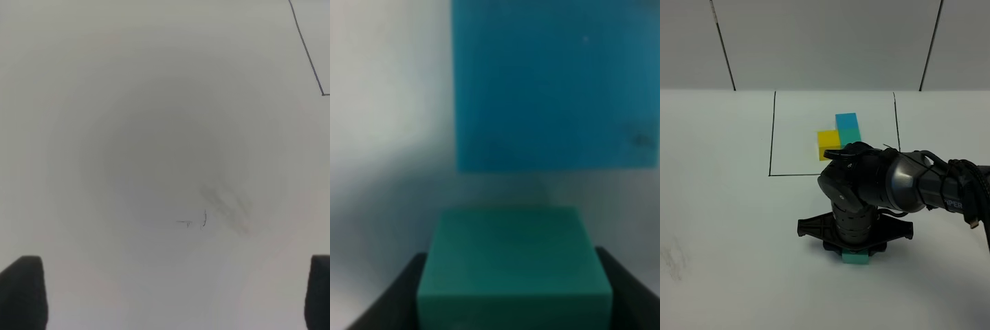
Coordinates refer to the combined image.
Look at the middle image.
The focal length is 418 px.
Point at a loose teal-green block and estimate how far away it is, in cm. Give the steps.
Pixel: (514, 265)
Edges: (424, 268), (603, 268)
Size in pixels = 603 - 424 = 179 px
True size ≈ 4.0 cm
Depth = focal length × true size / size in pixels = 418 × 4.0 / 179 = 9.3 cm
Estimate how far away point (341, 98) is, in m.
0.116
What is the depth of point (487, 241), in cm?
10.3
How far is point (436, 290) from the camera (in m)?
0.086
